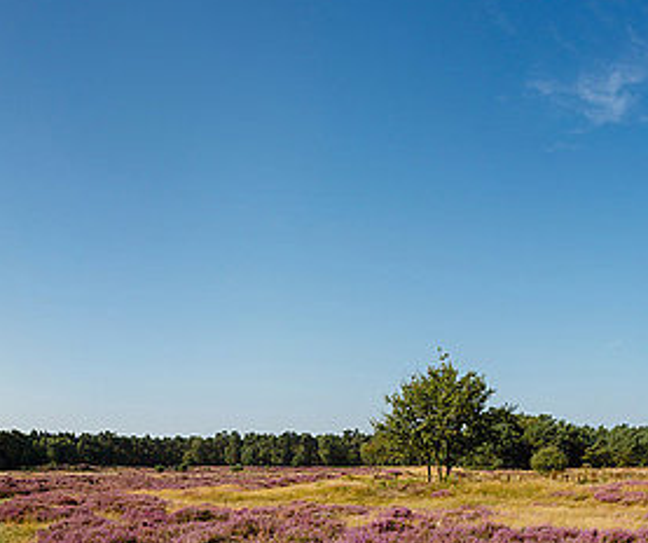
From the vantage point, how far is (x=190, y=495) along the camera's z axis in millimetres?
50792

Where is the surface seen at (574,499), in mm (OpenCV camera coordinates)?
(13746, 12303, 38134)

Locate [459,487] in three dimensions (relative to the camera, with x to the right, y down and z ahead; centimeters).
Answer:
(885, 1370, 4518)

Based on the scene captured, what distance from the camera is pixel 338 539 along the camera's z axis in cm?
2055

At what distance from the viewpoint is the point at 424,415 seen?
174 feet

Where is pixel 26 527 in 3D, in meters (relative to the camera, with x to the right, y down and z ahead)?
(-12.12, 10.46, 30.34)

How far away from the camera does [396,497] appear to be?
43.9 meters

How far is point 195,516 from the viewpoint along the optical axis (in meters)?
29.6

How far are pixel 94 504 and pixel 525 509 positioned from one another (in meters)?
21.5

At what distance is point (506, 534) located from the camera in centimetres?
2122

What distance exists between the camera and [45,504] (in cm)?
3662

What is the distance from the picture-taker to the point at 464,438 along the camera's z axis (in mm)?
52061

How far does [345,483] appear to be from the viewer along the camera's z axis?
181ft

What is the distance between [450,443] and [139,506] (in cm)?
2521
